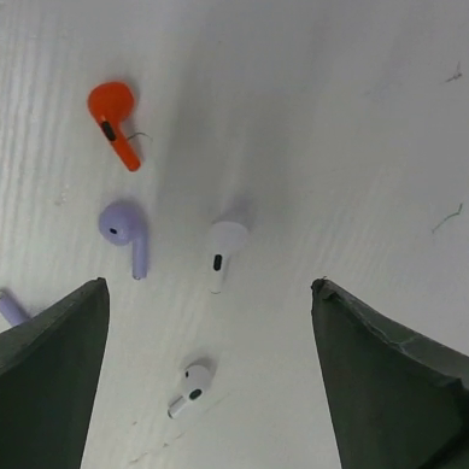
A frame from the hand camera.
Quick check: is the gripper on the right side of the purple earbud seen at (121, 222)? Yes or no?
Yes

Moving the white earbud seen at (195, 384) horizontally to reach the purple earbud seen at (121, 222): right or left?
Left

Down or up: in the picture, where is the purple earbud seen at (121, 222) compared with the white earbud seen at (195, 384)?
Up

